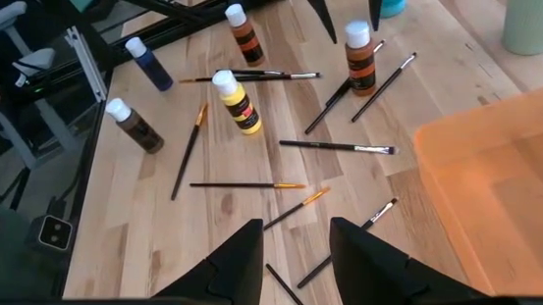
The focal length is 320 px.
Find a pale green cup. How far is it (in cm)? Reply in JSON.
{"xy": [538, 17], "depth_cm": 34.5}
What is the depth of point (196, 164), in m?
0.472
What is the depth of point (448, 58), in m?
0.426
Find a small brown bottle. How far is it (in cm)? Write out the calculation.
Pixel: (126, 116)
Edges: (110, 101), (159, 150)
Apparent size = sqrt((159 - 110)^2 + (150 - 101)^2) = 69 px
True size ≈ 10.3 cm
Depth = focal length * true size / apparent size = 320 * 10.3 / 69 = 47.8 cm
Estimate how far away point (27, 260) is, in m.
0.435
